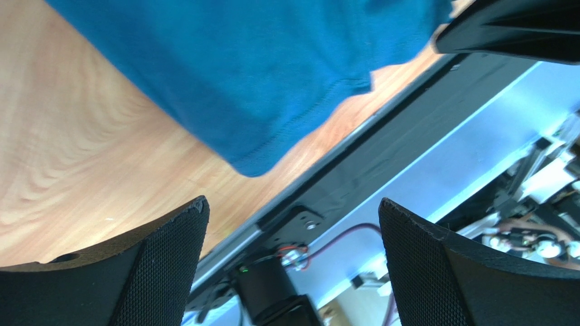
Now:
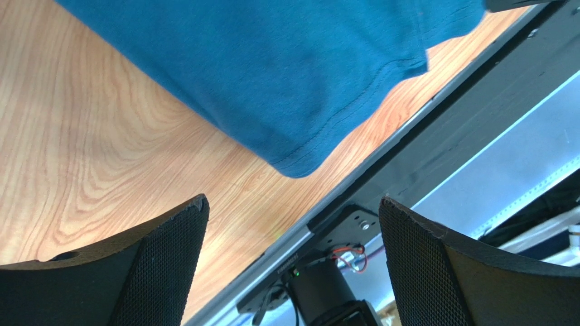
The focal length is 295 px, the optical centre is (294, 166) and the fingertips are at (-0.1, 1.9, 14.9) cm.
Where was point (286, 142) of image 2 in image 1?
[245, 143]
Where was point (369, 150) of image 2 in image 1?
[317, 156]
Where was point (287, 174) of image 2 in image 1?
[243, 173]
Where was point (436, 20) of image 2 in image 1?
[380, 49]
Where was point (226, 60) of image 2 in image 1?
[197, 64]
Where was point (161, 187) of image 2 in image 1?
[116, 179]
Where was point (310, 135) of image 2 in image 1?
[267, 138]
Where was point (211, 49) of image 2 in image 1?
[184, 52]
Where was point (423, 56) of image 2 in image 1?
[368, 78]
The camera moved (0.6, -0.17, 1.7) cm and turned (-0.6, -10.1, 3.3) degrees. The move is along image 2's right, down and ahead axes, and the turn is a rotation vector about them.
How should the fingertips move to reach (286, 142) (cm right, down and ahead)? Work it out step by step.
Match in image 1: (245, 143)
Lens distortion: small
With the camera's turn undone = (245, 143) rotated by (0.6, 10.1, -3.3) degrees = (296, 142)
Shift in x = 296 - 286 = 10 px
Pixels from centre = 296 - 294 = 2 px
Depth = (focal length * move right - pixels from centre * move ahead) / shift = (295 * 0.6 - 2 * 1.7) / 10 = (177 - 3.4) / 10 = 173.6 / 10 = 17.4 cm
Right of the camera = (x - centre x) * depth / focal length = (286 - 294) * 17.4 / 295 = -0.5 cm
Down from the camera = (y - centre y) * depth / focal length = (142 - 166) * 17.4 / 295 = -1.4 cm
From the fingertips = (right, down, depth) - fingertips = (-0.5, -1.4, 17.4) - (-0.1, 1.9, 14.9) = (-0.4, -3.3, 2.5) cm
Would the fingertips close on that exact spot? no
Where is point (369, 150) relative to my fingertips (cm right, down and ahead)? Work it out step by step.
Match in image 1: (317, 156)
Lens distortion: small
With the camera's turn undone = (317, 156) rotated by (0.6, 10.1, -3.3) degrees = (370, 150)
Shift in x = 370 - 369 = 1 px, too small to triangulate
Estimated depth ≈ 25.2 cm
Right of the camera = (x - centre x) * depth / focal length = (369 - 294) * 25.2 / 295 = 6.4 cm
Down from the camera = (y - centre y) * depth / focal length = (150 - 166) * 25.2 / 295 = -1.4 cm
From the fingertips = (right, down, depth) - fingertips = (6.4, -1.4, 25.2) - (-0.1, 1.9, 14.9) = (6.5, -3.3, 10.3) cm
Would the fingertips close on that exact spot? no
